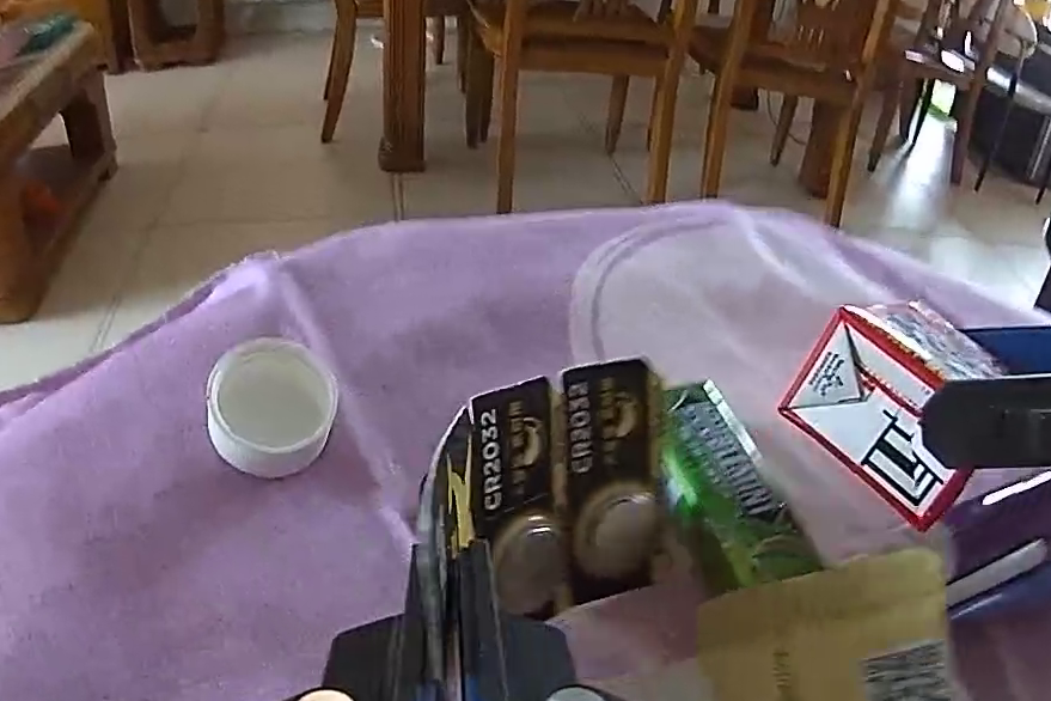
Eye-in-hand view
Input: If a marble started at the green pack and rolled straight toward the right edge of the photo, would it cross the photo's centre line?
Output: no
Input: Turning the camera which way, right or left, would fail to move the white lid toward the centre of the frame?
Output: right
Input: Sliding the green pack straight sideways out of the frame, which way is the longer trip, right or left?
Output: left
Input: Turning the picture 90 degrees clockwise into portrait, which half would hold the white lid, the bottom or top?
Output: top
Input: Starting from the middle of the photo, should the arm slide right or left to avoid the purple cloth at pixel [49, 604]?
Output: right
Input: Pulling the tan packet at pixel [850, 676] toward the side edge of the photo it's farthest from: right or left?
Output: left
